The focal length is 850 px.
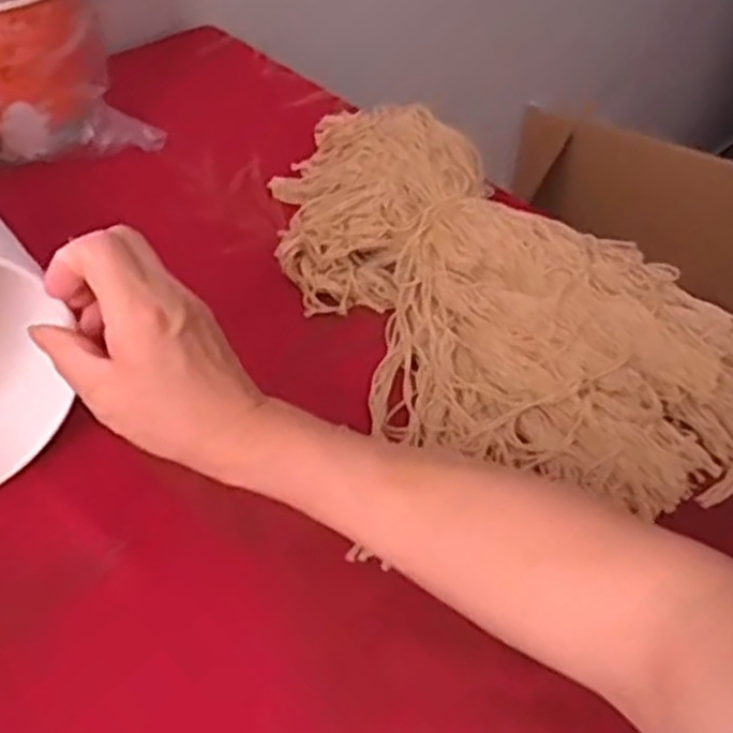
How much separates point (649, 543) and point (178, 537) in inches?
9.79

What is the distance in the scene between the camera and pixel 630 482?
0.484 m

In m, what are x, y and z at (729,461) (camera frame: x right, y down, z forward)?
(0.223, 0.058, 0.505)

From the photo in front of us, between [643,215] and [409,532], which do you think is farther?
[643,215]

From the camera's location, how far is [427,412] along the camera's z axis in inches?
20.26

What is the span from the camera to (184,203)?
708mm

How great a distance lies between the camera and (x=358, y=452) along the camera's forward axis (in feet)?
1.268

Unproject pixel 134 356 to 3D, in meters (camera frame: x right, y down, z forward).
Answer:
(-0.106, -0.005, 0.400)

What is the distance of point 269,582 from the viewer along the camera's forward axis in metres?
0.439

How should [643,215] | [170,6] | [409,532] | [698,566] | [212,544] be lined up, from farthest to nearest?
[643,215] > [170,6] > [212,544] > [409,532] > [698,566]

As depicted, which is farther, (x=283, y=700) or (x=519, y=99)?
(x=519, y=99)

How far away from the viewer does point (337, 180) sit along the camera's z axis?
0.659 m

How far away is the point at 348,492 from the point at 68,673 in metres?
0.163

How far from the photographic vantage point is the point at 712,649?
30.7 centimetres

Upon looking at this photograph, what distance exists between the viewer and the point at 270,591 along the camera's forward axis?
43.6cm

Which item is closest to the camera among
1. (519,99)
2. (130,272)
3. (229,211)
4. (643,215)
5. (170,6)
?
(130,272)

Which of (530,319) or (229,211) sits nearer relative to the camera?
(530,319)

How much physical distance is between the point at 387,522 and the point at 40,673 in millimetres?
184

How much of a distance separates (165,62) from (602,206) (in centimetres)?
67.5

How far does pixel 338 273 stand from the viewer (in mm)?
601

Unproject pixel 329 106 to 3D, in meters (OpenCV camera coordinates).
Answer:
(-0.034, -0.248, 0.809)

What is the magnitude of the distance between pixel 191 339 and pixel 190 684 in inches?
6.43

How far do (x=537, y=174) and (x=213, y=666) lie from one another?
94.4 cm
